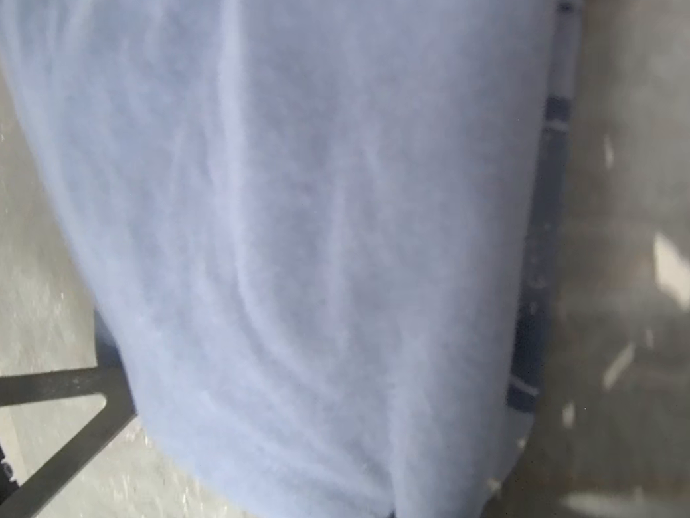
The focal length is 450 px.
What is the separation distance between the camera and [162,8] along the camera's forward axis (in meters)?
0.091

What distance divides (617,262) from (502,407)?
3.1cm

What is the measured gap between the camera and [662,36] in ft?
0.178

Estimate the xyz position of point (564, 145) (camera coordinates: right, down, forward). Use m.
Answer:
(0.033, -0.016, 0.063)

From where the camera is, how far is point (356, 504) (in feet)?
0.347

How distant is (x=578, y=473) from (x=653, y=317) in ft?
0.103

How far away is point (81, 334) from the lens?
28.0 centimetres

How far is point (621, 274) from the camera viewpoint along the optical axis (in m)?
0.062

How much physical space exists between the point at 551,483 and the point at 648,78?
6.7cm

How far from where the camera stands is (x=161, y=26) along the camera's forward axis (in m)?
0.092

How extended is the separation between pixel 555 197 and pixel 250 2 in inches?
2.09

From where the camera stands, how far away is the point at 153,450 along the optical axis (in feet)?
0.764

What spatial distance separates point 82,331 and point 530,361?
26.9 centimetres

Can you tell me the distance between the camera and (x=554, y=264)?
0.069m

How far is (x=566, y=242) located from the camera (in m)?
0.068

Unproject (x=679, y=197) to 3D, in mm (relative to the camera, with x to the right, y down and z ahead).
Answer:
(47, -8, 55)

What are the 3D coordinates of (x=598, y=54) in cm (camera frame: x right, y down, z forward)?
(3.7, -2.8, 6.0)
